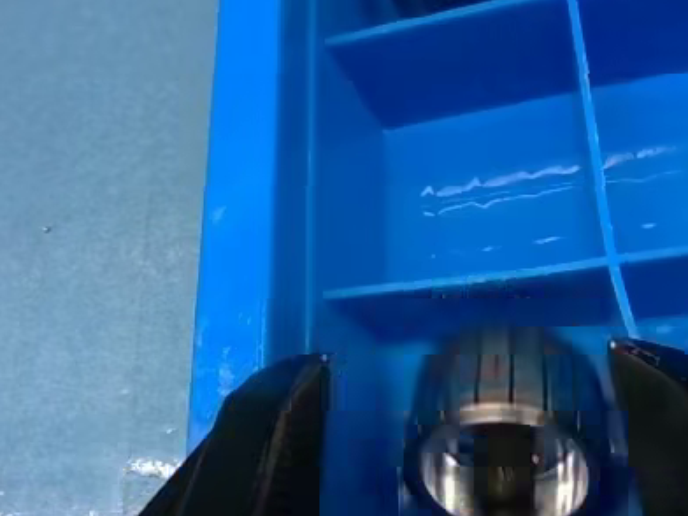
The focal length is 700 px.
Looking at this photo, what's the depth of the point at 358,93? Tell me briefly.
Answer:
0.157 meters or so.
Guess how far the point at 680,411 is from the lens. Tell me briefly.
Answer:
Roughly 0.076 meters from the viewpoint.
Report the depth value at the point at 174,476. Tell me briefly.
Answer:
Approximately 0.076 meters.
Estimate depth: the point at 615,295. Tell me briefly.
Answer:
Approximately 0.115 meters.
